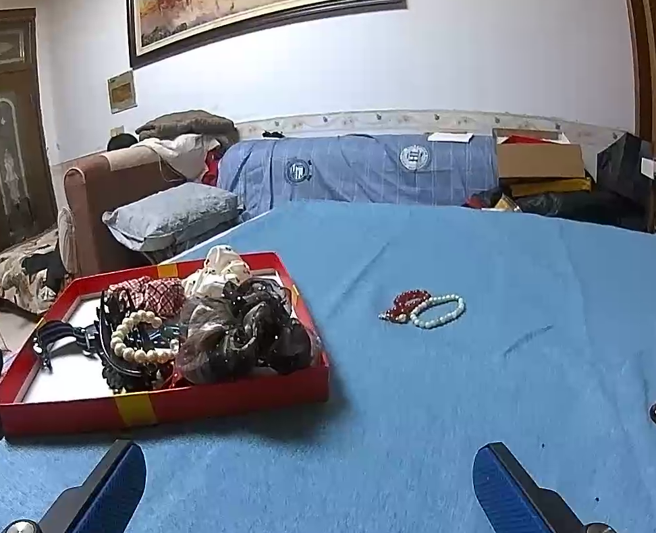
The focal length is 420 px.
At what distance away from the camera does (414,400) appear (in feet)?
0.913

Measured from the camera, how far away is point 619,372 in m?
0.283

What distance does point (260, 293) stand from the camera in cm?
29.7

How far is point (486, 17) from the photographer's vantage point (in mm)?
1658

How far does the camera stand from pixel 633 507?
161 millimetres

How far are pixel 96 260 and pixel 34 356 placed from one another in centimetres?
167.2

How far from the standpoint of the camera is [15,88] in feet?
9.095

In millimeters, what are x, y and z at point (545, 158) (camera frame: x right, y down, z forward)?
(787, -418, 1335)

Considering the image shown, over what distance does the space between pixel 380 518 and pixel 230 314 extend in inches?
6.66

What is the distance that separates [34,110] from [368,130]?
3.167 meters

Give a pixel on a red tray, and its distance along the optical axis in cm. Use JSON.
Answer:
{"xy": [156, 400], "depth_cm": 25.0}

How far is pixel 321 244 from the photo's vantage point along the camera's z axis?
0.625 m

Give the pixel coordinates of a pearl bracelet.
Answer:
[138,337]

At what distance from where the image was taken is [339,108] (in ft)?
7.021

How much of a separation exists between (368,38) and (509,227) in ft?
5.524

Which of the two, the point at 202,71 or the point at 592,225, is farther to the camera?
the point at 202,71

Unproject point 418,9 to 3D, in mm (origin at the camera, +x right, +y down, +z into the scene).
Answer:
(463, -1315, 1781)

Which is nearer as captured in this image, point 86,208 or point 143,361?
point 143,361

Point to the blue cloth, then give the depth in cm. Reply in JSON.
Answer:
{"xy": [383, 400], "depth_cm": 28.2}

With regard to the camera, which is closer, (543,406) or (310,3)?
(543,406)
